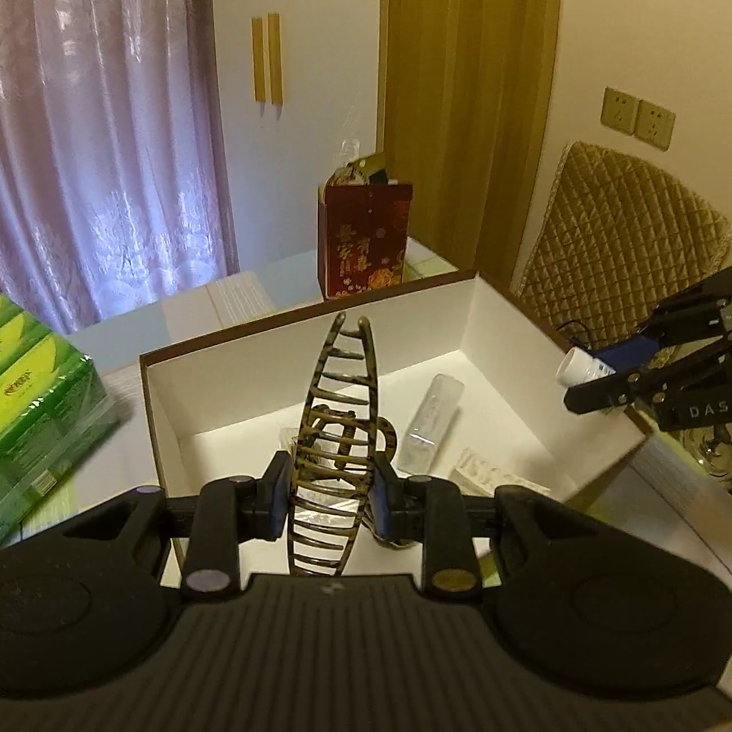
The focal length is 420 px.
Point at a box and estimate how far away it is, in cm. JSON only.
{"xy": [362, 222], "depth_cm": 46.7}
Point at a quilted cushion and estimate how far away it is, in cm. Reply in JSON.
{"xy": [625, 237], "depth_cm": 68.0}
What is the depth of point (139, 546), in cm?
7.0
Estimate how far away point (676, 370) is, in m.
0.151
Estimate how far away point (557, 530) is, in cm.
7.8
